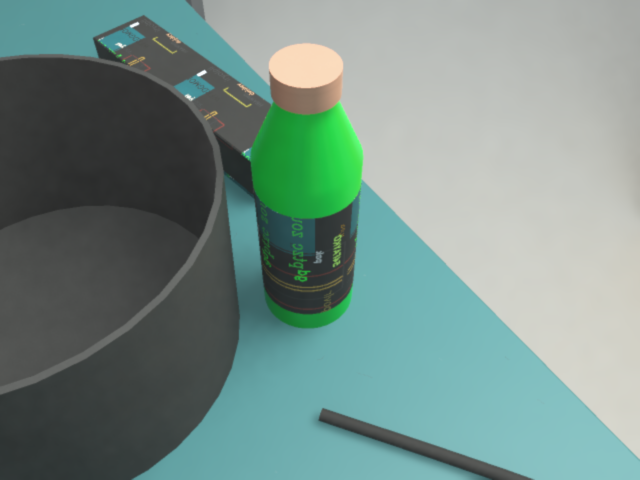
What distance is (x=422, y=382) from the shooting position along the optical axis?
34.2 cm

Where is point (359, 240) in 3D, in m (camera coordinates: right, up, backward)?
(0.025, 0.000, -0.404)

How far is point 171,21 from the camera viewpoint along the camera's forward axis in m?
0.562

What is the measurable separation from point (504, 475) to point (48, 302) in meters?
0.264

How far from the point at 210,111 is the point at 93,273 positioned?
132 mm

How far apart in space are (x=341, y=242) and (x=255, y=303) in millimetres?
86

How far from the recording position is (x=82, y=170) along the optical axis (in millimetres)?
392

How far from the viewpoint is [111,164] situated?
0.387 meters

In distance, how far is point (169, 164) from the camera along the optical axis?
364mm

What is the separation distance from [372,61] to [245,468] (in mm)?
1901

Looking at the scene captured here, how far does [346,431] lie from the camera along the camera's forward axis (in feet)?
1.062

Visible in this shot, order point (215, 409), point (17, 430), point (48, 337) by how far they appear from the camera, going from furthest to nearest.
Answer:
point (48, 337), point (215, 409), point (17, 430)

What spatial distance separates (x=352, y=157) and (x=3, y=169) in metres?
0.223

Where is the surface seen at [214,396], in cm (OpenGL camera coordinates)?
(-5.5, -8.1, -32.9)

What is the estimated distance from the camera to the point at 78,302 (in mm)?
368

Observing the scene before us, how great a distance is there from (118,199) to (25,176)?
0.183 feet

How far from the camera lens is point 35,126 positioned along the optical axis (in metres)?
0.363

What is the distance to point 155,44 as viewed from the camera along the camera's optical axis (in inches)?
18.75

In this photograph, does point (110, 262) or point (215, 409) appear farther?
point (110, 262)

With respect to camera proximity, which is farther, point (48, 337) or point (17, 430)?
point (48, 337)

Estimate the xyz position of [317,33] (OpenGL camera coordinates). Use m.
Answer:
(-0.009, 0.704, -2.170)

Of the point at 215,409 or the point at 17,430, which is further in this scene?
the point at 215,409

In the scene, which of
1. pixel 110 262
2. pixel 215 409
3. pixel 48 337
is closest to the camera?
pixel 215 409
